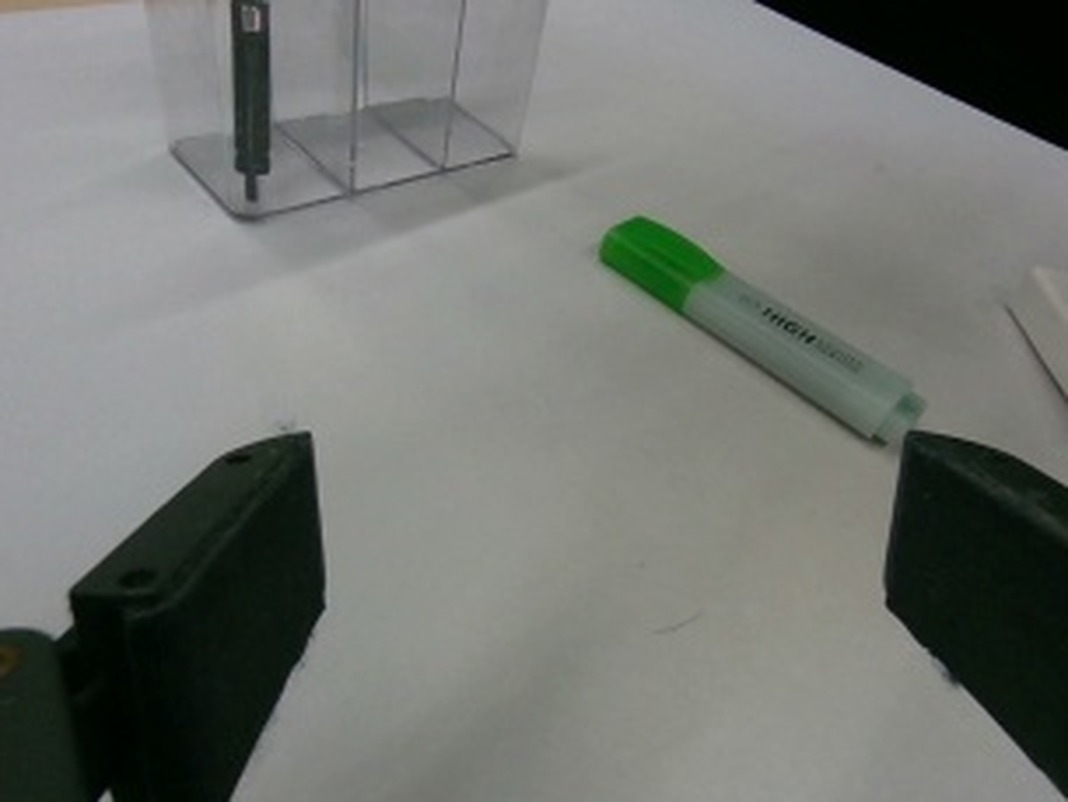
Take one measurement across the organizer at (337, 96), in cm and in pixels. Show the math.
Actual span ≈ 13.1 cm
Edge pixels: (166, 108), (523, 108)
Span in pixels = 523 - 166 = 357 px
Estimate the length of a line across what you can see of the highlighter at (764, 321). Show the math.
Actual span ≈ 2.2 cm
Edge pixels: (742, 355), (777, 303)
Span in pixels = √((777 - 742)² + (355 - 303)²) = 63 px
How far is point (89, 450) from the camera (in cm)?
18.3
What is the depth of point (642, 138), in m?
0.365
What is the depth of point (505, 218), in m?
0.290
